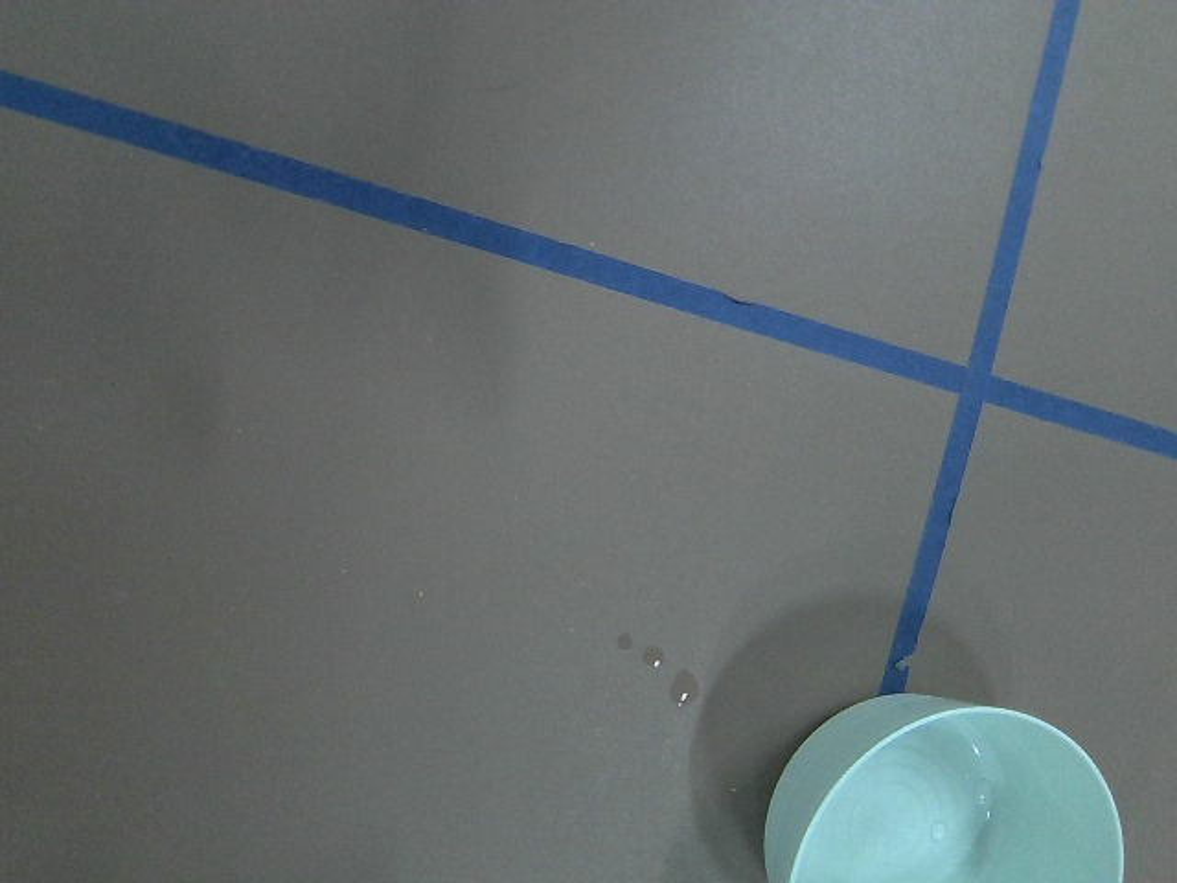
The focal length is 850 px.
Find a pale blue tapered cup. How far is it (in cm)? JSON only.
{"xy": [909, 790], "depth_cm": 30.8}
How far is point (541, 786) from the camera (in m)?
0.289
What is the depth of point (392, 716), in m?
0.279
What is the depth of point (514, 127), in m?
0.271
